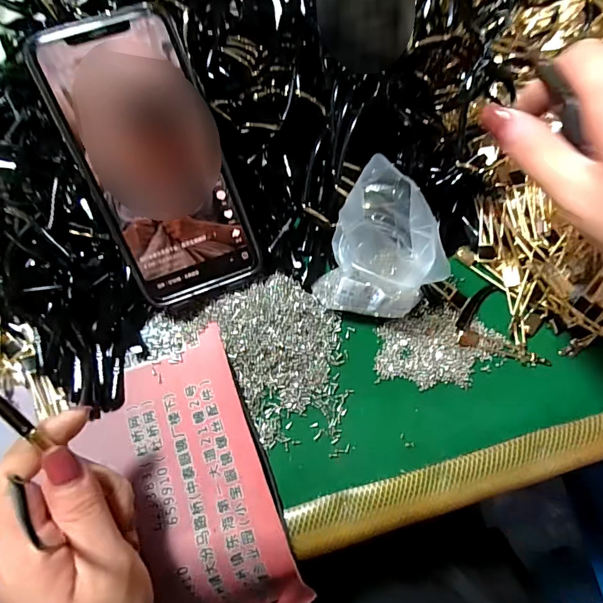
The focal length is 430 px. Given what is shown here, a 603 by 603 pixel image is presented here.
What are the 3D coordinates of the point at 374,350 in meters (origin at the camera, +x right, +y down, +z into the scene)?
(0.050, 0.033, 0.288)

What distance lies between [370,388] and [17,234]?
0.822ft

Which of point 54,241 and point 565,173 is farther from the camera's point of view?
point 54,241

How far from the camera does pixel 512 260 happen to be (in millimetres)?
289

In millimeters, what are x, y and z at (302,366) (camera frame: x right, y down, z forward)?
(1, 43, 284)

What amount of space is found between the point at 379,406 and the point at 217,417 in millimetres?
106

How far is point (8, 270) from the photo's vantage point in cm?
28.1

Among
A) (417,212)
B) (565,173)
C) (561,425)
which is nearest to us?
(565,173)

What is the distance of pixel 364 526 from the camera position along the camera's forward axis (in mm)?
267

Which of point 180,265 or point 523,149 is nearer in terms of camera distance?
point 523,149

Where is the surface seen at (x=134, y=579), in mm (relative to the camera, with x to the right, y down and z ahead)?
(-80, 134, 215)

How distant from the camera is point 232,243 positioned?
0.905 ft

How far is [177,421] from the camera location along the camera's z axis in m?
0.282

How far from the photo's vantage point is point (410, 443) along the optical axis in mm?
276

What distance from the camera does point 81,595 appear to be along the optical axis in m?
0.200

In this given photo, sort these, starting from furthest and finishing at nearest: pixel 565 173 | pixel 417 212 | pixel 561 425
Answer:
pixel 561 425, pixel 417 212, pixel 565 173

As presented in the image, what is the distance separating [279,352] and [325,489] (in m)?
0.091

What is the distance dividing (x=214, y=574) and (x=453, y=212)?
0.280 m

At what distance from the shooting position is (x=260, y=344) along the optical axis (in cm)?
28.1

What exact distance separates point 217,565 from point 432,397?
167 millimetres

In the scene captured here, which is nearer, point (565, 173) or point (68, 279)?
point (565, 173)

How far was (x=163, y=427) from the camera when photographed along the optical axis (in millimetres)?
282

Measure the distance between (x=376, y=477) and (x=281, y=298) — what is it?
0.427ft
